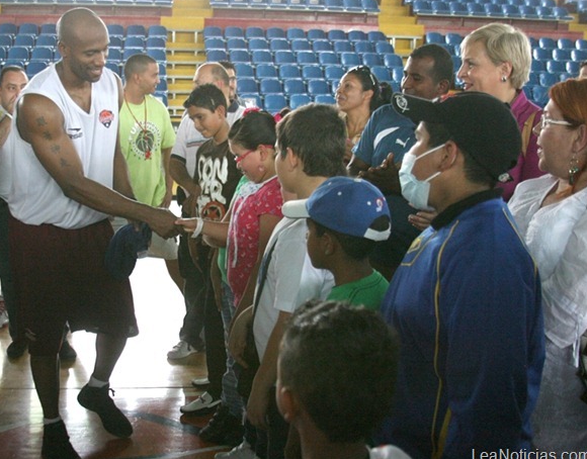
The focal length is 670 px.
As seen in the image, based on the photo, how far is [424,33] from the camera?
45.0ft

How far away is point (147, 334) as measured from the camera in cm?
433

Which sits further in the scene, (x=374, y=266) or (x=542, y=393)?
(x=374, y=266)

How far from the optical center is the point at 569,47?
13.4m

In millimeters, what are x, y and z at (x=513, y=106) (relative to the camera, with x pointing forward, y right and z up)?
(2503, 825, 461)

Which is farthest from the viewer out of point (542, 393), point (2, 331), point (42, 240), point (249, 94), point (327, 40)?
point (327, 40)

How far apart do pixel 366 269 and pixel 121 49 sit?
10942mm

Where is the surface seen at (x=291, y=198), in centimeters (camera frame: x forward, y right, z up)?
(205, 0, 9)

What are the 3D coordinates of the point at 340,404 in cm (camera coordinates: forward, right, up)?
(122, 9, -32)

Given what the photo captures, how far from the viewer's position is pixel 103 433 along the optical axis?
2974 millimetres

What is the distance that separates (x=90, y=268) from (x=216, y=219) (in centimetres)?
73

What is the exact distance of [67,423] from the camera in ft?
10.1

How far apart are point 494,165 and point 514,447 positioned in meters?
0.60

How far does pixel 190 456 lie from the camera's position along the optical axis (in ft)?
9.03

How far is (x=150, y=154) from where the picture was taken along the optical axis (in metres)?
4.27

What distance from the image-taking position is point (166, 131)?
14.7ft

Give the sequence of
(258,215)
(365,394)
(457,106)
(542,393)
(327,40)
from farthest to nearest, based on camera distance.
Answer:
(327,40) > (258,215) > (542,393) > (457,106) > (365,394)

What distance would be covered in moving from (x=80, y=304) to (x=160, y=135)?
179 cm

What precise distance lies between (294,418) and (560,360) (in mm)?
832

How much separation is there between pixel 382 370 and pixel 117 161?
2.19m

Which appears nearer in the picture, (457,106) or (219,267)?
(457,106)

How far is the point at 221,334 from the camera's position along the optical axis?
121 inches

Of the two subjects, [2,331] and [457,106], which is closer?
[457,106]
